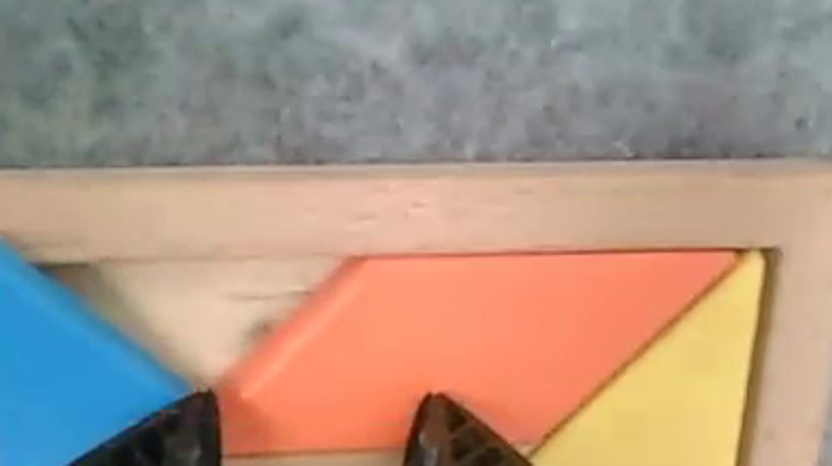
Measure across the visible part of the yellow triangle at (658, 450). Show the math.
Actual span ≈ 2.5 cm
Edges: (555, 435), (734, 461)
Apparent span = sqrt((734 - 555)^2 + (461 - 435)^2) = 181 px
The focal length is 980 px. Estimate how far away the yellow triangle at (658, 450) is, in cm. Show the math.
Depth = focal length * actual span / apparent span = 980 * 2.5 / 181 = 13.5 cm
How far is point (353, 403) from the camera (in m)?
0.125
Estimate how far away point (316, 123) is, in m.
0.121
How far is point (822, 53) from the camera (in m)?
0.127
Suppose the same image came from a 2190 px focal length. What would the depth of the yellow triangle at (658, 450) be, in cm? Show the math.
Depth = focal length * actual span / apparent span = 2190 * 2.5 / 181 = 30.2 cm
